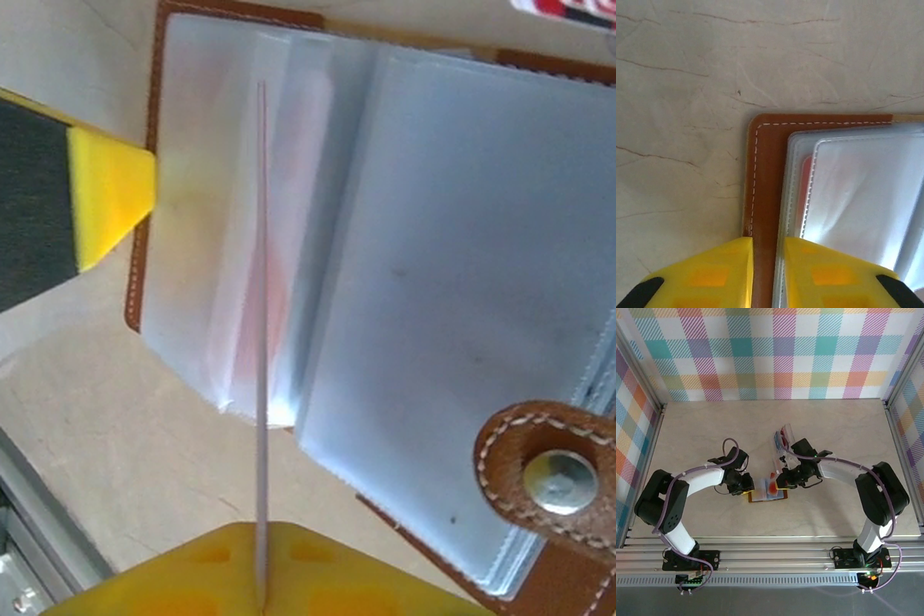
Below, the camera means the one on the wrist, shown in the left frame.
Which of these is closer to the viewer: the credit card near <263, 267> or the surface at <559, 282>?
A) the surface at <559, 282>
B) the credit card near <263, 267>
A) the surface at <559, 282>
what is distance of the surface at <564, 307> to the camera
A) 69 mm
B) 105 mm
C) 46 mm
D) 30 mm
B) 105 mm
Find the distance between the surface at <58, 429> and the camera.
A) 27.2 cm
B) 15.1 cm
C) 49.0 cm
A) 27.2 cm
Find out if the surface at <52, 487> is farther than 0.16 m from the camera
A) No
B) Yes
B) Yes
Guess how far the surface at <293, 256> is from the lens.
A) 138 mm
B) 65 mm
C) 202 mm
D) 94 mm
A) 138 mm
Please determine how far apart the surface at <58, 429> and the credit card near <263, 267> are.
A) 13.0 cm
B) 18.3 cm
B) 18.3 cm
